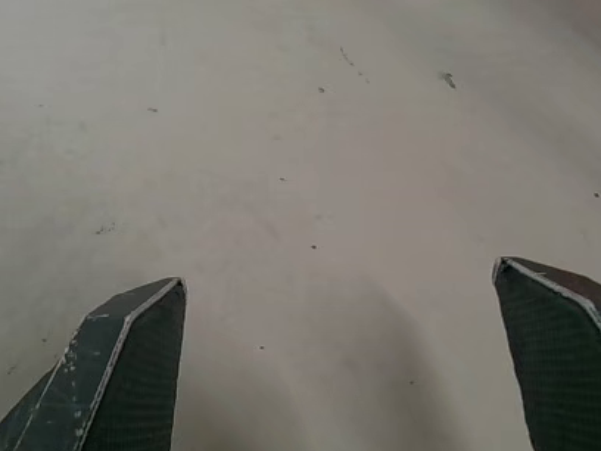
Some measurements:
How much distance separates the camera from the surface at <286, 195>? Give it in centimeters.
15.6 cm
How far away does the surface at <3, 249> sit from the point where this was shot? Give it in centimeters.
12.3 cm
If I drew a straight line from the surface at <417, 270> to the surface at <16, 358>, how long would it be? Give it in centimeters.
9.5 cm
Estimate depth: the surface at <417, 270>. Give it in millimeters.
150 mm
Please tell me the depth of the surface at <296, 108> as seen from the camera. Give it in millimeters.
182 mm
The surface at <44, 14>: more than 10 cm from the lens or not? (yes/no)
yes
